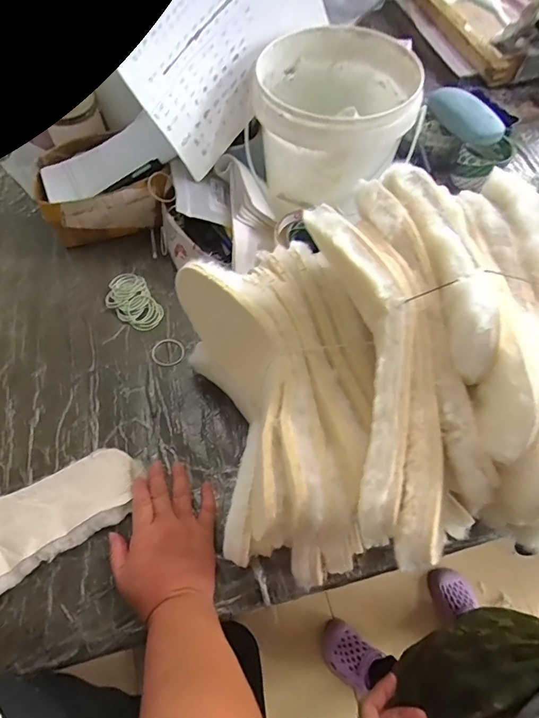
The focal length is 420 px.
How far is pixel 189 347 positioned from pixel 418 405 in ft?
1.161

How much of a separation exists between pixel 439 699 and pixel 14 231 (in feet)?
2.834

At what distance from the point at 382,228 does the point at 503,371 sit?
0.144 metres

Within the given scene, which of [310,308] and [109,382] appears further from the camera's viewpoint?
[109,382]

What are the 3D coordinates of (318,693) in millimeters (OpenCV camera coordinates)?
(118, 809, 1002)

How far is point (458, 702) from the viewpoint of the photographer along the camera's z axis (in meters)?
0.454

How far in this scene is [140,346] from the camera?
0.563 m

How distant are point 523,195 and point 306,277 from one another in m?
0.188

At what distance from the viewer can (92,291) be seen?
23.64 inches

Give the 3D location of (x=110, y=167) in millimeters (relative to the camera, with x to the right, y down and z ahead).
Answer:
(-227, -273, 590)

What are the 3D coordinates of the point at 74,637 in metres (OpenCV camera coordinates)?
(-0.189, 0.270, 0.403)

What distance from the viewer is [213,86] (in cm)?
53.5

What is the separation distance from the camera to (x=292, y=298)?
0.401 metres

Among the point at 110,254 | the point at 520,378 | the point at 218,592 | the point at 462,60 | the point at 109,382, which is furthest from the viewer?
the point at 462,60

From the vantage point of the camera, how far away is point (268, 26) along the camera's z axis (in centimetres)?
55.7

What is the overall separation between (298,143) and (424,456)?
0.412 metres

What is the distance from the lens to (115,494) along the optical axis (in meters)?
0.448

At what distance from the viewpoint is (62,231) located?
0.600 metres

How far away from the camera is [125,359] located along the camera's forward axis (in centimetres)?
55.1

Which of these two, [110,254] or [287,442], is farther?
[110,254]

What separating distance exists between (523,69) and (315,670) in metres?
1.389

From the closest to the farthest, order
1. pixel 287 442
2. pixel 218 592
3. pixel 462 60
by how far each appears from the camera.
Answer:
1. pixel 287 442
2. pixel 218 592
3. pixel 462 60

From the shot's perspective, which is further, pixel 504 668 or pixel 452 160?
pixel 452 160
